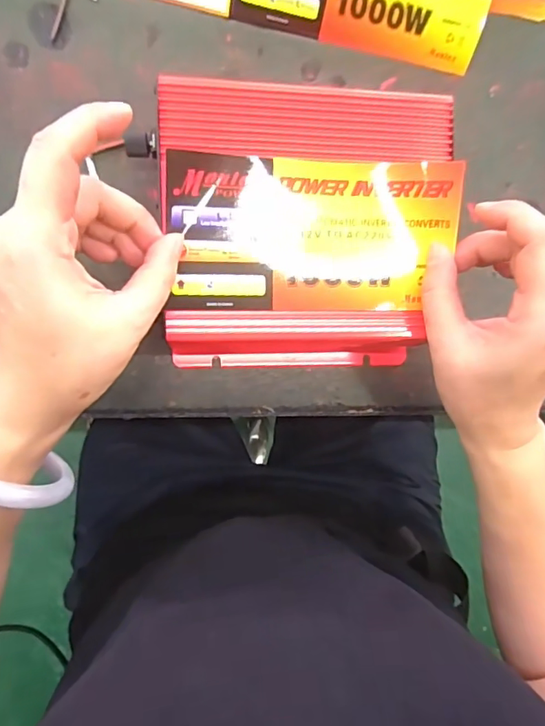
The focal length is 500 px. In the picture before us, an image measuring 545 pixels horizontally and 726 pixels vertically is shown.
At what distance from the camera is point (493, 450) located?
0.292 metres

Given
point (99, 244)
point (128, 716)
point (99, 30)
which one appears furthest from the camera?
point (99, 30)

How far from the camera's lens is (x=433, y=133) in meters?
0.307

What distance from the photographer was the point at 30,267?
21.1 cm

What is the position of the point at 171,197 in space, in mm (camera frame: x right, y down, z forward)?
(-52, -84, 264)

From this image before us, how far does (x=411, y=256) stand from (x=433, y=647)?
205mm

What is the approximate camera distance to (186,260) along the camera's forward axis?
0.906 feet

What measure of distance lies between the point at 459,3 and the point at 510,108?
78 mm

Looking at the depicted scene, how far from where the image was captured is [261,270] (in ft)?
0.934

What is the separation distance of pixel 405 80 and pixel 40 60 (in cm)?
24.4

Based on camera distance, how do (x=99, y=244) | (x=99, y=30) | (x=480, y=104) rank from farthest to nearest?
(x=480, y=104)
(x=99, y=30)
(x=99, y=244)

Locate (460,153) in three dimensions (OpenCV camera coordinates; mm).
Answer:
(136, -151, 376)

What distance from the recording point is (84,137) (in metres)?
0.216

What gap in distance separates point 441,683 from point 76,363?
0.708ft

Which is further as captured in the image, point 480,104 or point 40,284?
point 480,104

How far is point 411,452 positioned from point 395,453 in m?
0.016

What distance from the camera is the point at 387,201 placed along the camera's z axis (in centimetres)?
28.6

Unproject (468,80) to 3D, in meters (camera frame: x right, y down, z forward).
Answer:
(0.140, -0.200, 0.374)

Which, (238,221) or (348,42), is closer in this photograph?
(238,221)

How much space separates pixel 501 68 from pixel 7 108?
34.0 cm

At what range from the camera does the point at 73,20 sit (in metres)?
0.337

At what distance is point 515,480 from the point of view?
0.297 meters

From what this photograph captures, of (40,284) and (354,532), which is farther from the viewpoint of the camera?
(354,532)
